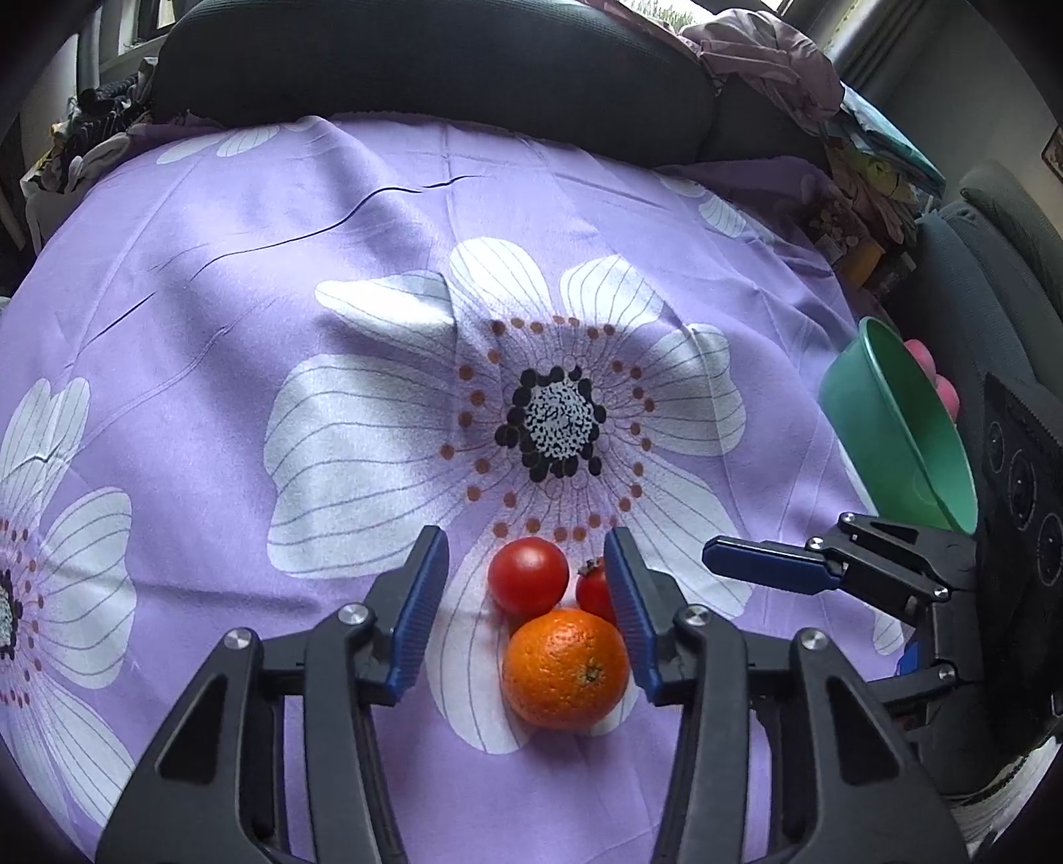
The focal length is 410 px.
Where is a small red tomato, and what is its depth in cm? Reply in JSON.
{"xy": [529, 568], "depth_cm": 13.0}
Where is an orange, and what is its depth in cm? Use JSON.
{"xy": [566, 661], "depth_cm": 10.6}
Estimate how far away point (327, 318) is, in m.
0.140
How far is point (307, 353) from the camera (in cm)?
13.1
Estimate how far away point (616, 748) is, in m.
0.120
